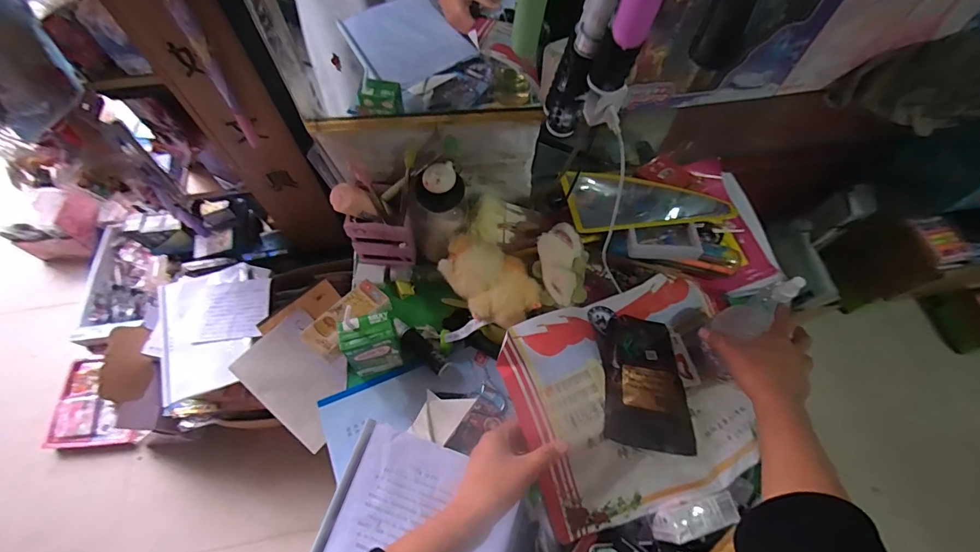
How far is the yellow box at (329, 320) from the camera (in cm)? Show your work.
Endpoints: (313, 349), (379, 289)
Physical span ≈ 12.3 cm
Span in pixels = √((379 − 313)² + (349 − 289)²) = 89 px
Focal length ≈ 430 px
Depth = focal length × physical span / span in pixels = 430 × 12.3 / 89 = 59.4 cm
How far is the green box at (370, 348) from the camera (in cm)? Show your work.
Endpoints: (361, 316), (376, 375)
Physical span ≈ 7.8 cm
Span in pixels = √((376 − 361)² + (375 − 316)²) = 61 px
Depth = focal length × physical span / span in pixels = 430 × 7.8 / 61 = 55.0 cm
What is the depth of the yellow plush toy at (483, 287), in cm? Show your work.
Endpoints: (456, 235), (522, 320)
Physical span ≈ 14.6 cm
Span in pixels = √((522 − 456)² + (320 − 235)²) = 108 px
Depth = focal length × physical span / span in pixels = 430 × 14.6 / 108 = 58.1 cm
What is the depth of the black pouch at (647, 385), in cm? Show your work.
Endpoints: (643, 319), (649, 450)
Physical span ≈ 15.2 cm
Span in pixels = √((649 − 643)² + (450 − 319)²) = 131 px
Depth = focal length × physical span / span in pixels = 430 × 15.2 / 131 = 49.9 cm
